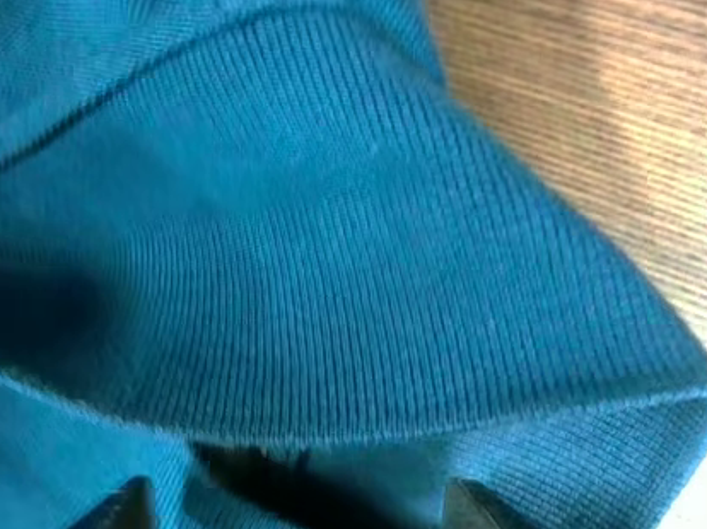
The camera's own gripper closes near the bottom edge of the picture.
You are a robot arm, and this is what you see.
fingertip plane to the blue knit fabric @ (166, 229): 0.095 metres
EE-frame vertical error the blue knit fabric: 0.020 metres up
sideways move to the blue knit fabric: 0.047 metres to the left
